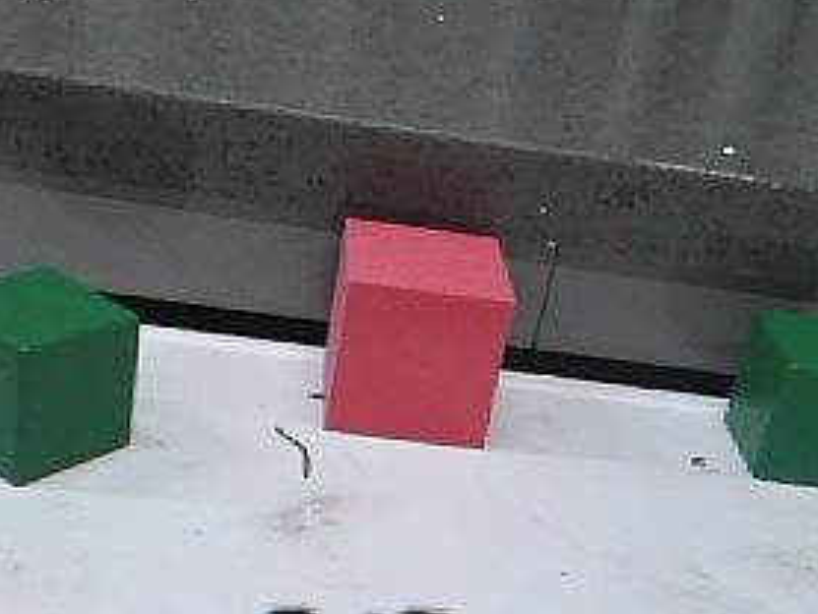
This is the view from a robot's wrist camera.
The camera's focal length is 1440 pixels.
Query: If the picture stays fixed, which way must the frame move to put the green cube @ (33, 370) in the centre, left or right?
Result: left
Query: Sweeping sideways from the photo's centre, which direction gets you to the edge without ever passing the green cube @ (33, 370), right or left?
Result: right
